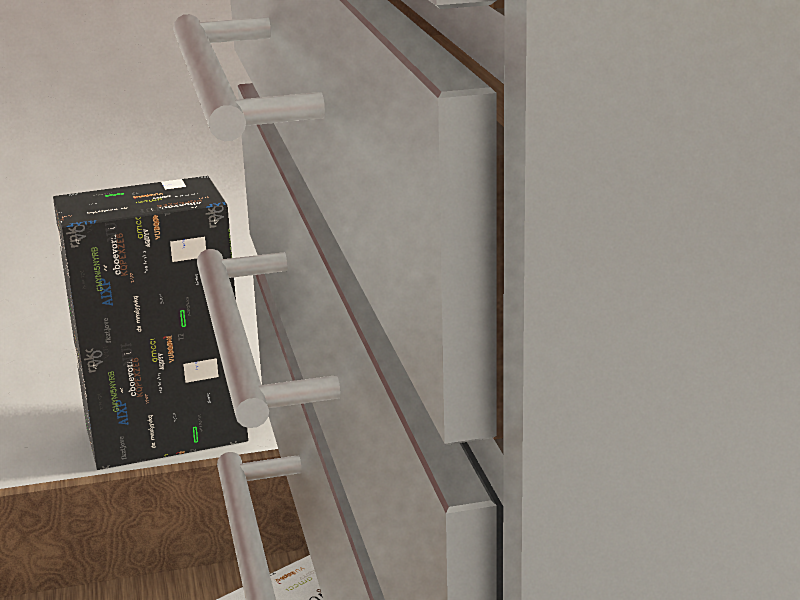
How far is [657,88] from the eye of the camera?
9.73 inches

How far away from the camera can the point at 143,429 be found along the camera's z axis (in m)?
0.87

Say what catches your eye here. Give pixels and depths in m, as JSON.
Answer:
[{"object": "box", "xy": [146, 318], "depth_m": 0.841}]

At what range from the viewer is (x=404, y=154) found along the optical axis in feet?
0.97

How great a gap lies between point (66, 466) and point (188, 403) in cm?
9.2

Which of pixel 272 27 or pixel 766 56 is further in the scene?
pixel 272 27

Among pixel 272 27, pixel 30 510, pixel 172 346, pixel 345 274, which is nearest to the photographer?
pixel 345 274

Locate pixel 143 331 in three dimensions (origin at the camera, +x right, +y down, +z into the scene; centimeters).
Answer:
(-16.4, 2.0, 84.4)

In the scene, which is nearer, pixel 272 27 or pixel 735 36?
pixel 735 36

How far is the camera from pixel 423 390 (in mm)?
306

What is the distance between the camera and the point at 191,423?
88.0cm

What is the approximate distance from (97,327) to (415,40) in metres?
0.57

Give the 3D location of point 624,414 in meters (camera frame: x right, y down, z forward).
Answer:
(0.047, 0.024, 0.275)

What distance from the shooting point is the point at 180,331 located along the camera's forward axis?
2.796 feet

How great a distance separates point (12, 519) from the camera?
0.70 meters

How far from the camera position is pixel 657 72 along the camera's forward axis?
0.25 m

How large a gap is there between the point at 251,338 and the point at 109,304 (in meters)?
0.23

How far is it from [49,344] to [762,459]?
84.3 centimetres
